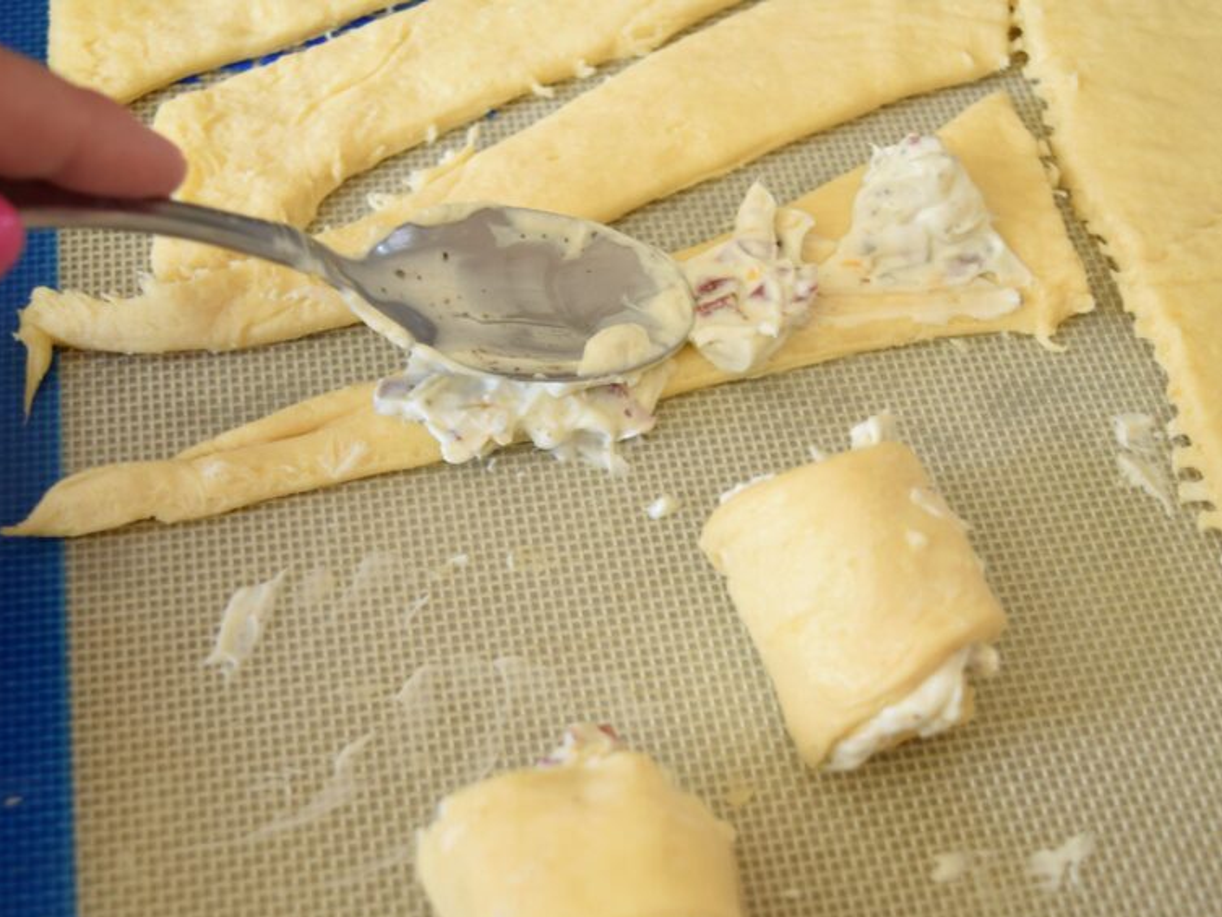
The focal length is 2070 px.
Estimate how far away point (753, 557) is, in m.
0.32
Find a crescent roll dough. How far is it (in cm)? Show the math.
Pixel: (857, 599)
Endpoints: (804, 466), (914, 736)
Size in pixels = √((914 − 804)² + (736 − 466)²) = 292 px
Real size ≈ 4.4 cm
Depth = focal length × real size ÷ size in pixels = 2070 × 4.4 ÷ 292 = 31.2 cm
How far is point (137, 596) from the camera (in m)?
0.33
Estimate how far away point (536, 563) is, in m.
0.33
